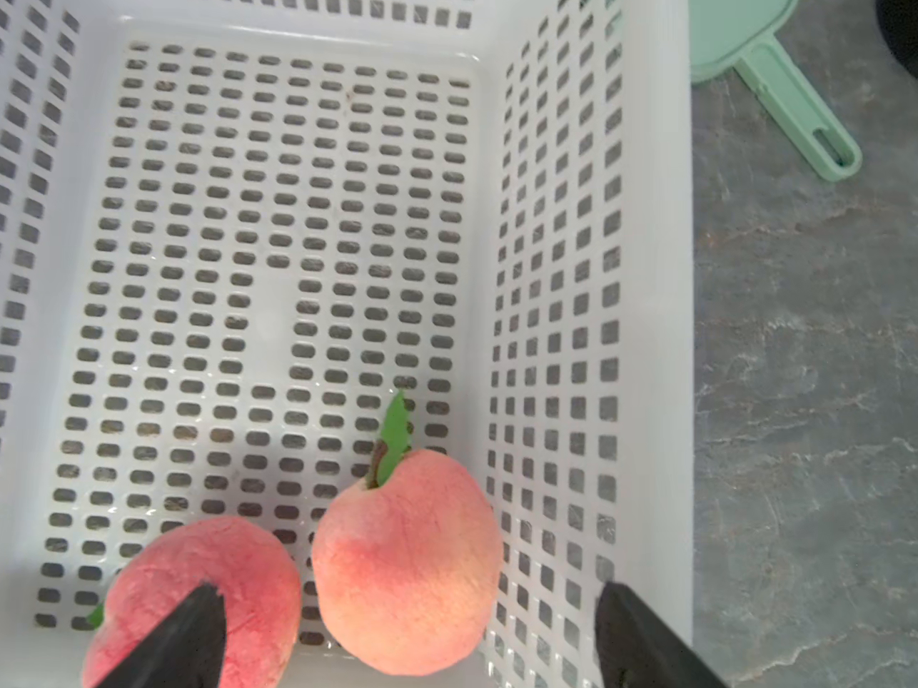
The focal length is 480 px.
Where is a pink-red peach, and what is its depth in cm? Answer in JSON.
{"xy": [406, 540], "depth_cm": 15.4}
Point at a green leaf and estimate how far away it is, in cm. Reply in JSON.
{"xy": [392, 445], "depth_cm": 18.7}
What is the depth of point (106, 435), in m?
0.212
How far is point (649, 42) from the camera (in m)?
0.128
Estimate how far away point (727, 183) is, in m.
0.250
